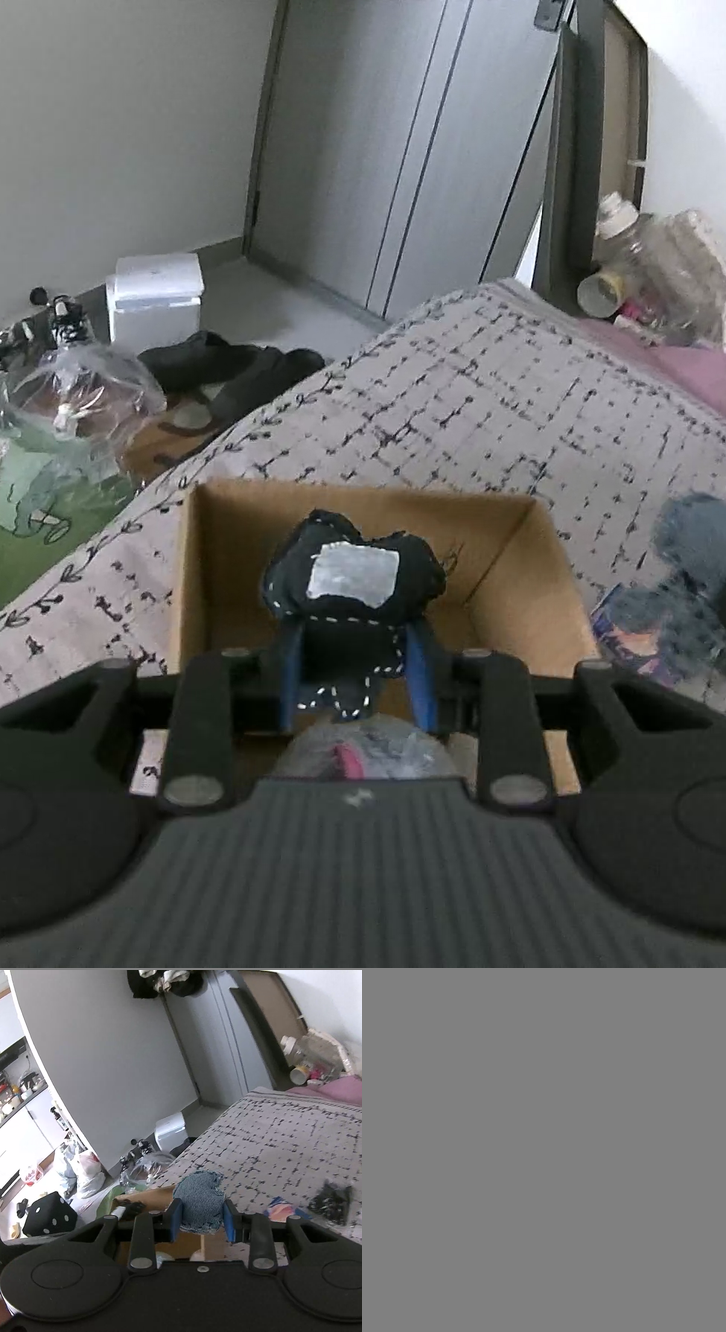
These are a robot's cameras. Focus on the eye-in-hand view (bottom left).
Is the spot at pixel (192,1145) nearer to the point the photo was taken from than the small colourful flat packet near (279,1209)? no
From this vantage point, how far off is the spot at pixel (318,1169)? Maybe 31 centimetres.
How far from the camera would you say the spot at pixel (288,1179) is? The spot at pixel (288,1179) sits about 33 centimetres away.
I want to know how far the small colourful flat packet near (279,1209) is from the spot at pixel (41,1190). Roughly 212 centimetres.
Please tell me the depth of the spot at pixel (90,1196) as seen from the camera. Roughly 132 centimetres from the viewpoint.
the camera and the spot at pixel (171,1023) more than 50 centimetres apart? yes
